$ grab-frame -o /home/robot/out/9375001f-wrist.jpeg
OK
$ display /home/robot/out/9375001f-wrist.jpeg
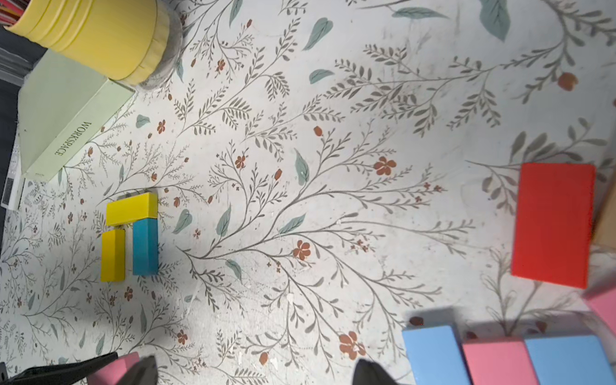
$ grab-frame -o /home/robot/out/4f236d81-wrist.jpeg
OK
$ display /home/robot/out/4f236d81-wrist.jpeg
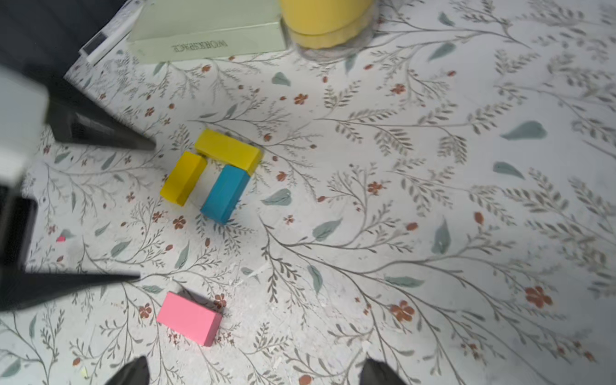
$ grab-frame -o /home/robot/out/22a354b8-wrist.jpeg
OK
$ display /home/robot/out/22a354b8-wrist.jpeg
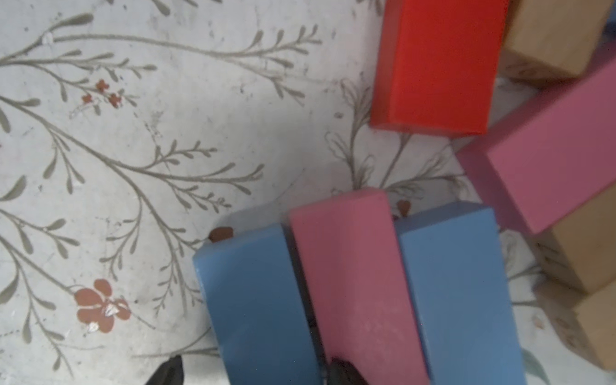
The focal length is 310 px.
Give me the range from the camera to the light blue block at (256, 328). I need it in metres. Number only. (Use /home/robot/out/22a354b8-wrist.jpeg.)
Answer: 0.093
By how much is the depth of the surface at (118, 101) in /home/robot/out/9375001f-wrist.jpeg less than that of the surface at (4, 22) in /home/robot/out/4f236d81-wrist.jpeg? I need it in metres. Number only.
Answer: 0.075
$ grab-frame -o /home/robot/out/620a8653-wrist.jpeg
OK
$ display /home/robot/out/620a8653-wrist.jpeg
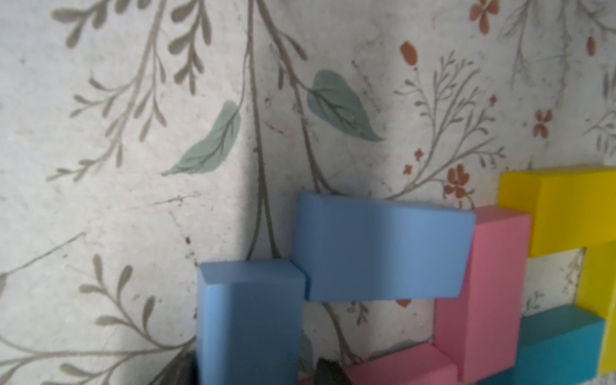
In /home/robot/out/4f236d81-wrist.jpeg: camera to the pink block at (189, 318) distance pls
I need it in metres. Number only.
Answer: 0.274
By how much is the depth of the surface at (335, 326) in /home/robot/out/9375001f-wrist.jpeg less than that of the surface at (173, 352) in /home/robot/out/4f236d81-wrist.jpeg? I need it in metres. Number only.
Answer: 0.037
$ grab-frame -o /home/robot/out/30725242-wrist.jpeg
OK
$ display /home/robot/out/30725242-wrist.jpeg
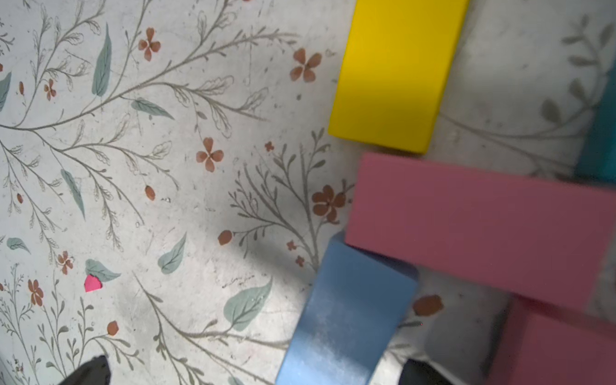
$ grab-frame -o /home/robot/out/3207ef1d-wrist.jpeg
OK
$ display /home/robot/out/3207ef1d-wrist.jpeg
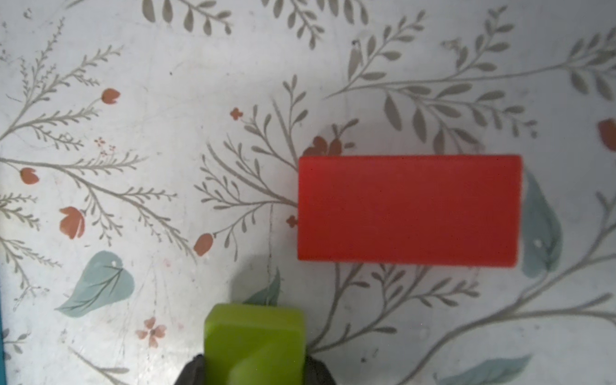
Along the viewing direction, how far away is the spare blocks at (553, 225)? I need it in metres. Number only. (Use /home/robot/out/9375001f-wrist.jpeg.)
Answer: 0.188
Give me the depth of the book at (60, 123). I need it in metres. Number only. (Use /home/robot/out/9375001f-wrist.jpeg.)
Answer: 0.421
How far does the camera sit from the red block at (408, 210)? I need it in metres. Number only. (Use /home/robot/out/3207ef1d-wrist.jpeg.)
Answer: 0.093
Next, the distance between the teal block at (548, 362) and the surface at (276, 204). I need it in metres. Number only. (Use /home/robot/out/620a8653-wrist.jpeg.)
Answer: 0.143
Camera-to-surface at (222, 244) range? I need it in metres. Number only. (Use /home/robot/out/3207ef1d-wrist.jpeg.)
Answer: 0.107
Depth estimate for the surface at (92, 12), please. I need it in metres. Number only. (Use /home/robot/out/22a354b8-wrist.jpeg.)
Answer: 0.091
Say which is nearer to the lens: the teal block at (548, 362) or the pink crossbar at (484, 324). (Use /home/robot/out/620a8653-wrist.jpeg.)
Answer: pink crossbar
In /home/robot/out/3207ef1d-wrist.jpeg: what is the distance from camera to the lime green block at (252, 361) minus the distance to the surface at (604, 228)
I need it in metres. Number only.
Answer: -0.024
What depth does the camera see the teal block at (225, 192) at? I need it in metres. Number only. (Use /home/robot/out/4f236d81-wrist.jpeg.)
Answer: 0.328
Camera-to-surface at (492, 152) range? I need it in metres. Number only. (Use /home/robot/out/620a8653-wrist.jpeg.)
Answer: 0.138
